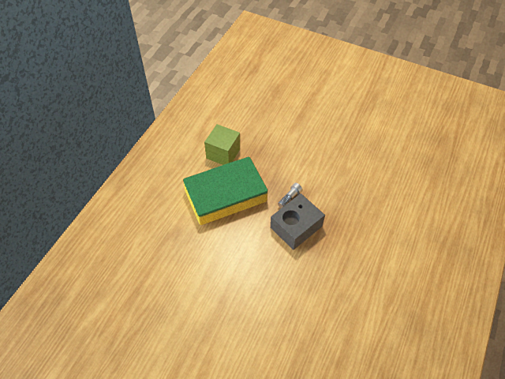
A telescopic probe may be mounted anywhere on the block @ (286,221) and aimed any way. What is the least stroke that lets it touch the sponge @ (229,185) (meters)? ~0.038 m
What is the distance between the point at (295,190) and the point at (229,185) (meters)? ~0.104 m
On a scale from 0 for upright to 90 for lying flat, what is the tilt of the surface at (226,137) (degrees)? ~90 deg
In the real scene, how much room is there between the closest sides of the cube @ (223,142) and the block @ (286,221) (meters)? ~0.129 m
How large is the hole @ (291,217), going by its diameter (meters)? ~0.026 m
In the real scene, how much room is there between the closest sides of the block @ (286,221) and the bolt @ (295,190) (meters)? ~0.009 m
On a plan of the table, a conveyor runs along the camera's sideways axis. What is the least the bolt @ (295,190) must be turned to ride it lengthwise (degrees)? ~50 deg
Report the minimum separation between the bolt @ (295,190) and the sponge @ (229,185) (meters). ~0.019 m
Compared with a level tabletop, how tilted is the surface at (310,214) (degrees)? ~0 deg
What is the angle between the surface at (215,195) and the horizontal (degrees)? ~0 deg
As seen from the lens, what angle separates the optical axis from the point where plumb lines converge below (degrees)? ~34 deg
